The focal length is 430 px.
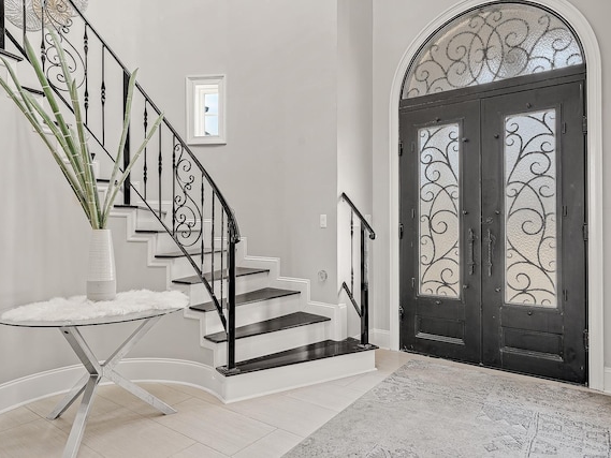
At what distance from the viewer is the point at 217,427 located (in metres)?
2.52

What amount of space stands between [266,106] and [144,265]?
1.96 m

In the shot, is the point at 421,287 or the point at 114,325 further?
the point at 421,287

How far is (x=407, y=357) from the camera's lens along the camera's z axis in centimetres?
394

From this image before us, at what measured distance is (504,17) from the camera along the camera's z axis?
3620mm

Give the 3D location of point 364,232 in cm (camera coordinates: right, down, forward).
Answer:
(51, 3, 371)

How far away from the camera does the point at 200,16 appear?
14.3ft

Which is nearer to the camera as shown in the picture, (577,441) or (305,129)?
(577,441)

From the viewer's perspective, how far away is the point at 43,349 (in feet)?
9.70

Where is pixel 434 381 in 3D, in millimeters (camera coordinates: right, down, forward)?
(1002, 1187, 3314)

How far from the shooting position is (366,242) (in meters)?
3.79

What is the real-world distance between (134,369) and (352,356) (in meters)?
1.69

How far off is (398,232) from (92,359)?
2.85 m

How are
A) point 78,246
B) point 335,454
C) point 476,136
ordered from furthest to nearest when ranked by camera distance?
point 476,136 > point 78,246 > point 335,454

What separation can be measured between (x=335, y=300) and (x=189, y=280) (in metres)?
1.30

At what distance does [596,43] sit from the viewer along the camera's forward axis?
316cm

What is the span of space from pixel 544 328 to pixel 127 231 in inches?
132

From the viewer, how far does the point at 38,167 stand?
294 centimetres

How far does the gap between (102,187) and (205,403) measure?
176 cm

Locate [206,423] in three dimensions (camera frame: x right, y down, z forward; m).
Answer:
(-0.60, 1.18, 2.57)

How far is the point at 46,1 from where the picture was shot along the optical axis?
3.87 m

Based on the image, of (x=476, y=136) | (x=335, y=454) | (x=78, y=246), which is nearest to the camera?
(x=335, y=454)

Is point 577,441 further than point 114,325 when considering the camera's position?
No
